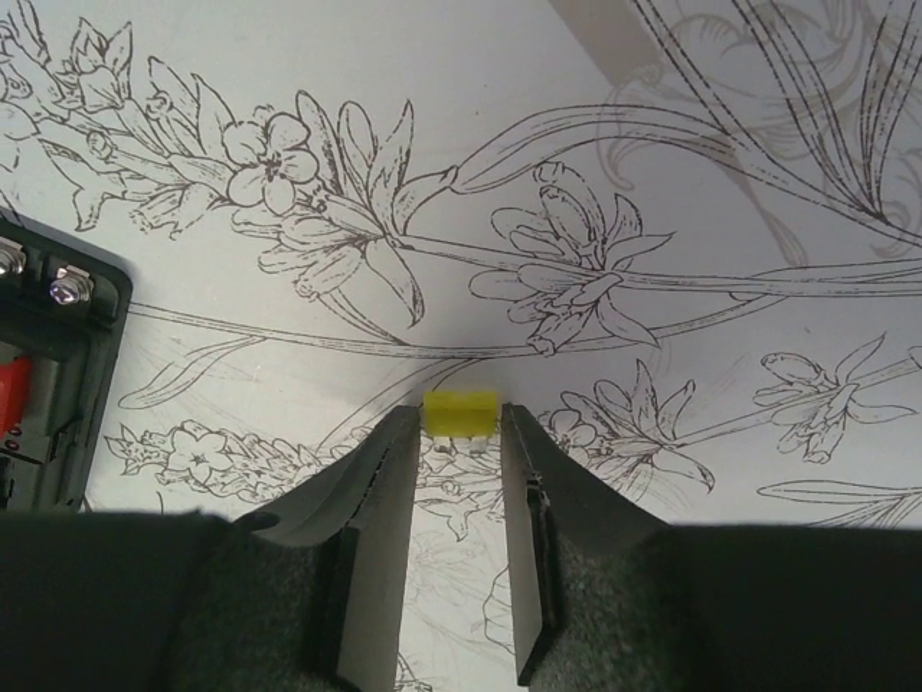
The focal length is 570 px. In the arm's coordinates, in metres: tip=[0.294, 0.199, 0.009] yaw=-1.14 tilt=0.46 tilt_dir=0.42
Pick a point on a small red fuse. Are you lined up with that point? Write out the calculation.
Small red fuse: at (15, 374)
Going straight down, the gripper lands at: (443, 417)
Error right in the picture ≈ -0.090 m
Error up in the picture ≈ 0.024 m
Picture right, in the arm's axes = (cos(yaw), sin(yaw)) = (cos(-1.14), sin(-1.14)) = (0.418, -0.909)
Picture up, in the arm's axes = (-sin(yaw), cos(yaw)) = (0.909, 0.418)
Move = error right × picture right + error up × picture up = -0.090 × (0.418, -0.909) + 0.024 × (0.909, 0.418) = (-0.016, 0.092) m
Goal = tip + move = (0.294, 0.199) + (-0.016, 0.092) = (0.278, 0.291) m
Distance to move = √((-0.016)² + 0.092²) = 0.093 m
Lined up (within 0.02 m)? 0.093 ≥ 0.02, so no
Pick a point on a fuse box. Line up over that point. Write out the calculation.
Fuse box: at (65, 299)
Going straight down, the gripper lands at: (443, 417)
Error right in the picture ≈ -0.086 m
Error up in the picture ≈ 0.035 m
Picture right, in the arm's axes = (cos(yaw), sin(yaw)) = (cos(-1.14), sin(-1.14)) = (0.418, -0.909)
Picture up, in the arm's axes = (-sin(yaw), cos(yaw)) = (0.909, 0.418)
Move = error right × picture right + error up × picture up = -0.086 × (0.418, -0.909) + 0.035 × (0.909, 0.418) = (-0.004, 0.093) m
Goal = tip + move = (0.294, 0.199) + (-0.004, 0.093) = (0.290, 0.292) m
Distance to move = √((-0.004)² + 0.093²) = 0.093 m
Lined up already (within 0.02 m)? 0.093 ≥ 0.02, so no
